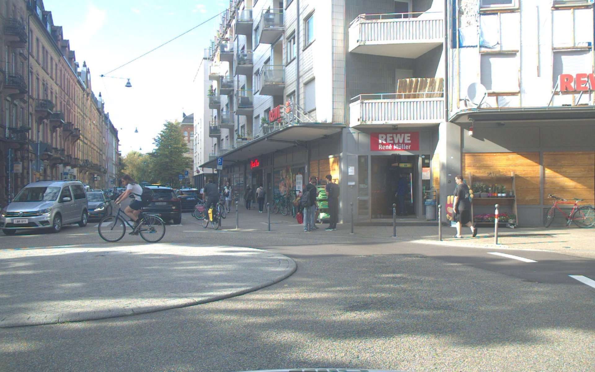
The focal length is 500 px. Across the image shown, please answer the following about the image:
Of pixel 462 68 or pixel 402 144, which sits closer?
pixel 462 68

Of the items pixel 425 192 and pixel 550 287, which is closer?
pixel 550 287

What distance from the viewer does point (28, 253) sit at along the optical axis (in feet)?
35.0

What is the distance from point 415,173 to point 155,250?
13.6m

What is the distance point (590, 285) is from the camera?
24.3 feet

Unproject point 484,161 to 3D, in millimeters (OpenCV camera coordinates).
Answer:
(6328, -696, 17413)

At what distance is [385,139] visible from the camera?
18918 millimetres

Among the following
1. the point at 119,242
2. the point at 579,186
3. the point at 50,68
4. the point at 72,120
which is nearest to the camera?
the point at 119,242

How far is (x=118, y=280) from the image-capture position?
24.0ft

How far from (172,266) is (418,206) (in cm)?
1349

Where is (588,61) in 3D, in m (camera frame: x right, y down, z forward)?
(9.79, -3.95, 17.13)

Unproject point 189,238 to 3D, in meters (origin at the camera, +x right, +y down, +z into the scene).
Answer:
(-3.40, 1.58, 15.01)

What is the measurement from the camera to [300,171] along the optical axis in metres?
24.8

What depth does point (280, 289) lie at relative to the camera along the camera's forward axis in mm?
7075

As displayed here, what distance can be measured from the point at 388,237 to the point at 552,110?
6.27 m

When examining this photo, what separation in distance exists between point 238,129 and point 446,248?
2949 cm

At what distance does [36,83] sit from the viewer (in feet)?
142

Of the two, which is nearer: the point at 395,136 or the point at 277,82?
the point at 395,136

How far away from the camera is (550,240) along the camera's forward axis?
43.0 ft

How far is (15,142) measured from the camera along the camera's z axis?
3343cm

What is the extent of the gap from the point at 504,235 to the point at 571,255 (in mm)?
3755

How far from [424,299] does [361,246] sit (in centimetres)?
576

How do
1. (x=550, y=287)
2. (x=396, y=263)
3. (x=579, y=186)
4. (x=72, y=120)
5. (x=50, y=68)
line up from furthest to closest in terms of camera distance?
(x=72, y=120) → (x=50, y=68) → (x=579, y=186) → (x=396, y=263) → (x=550, y=287)
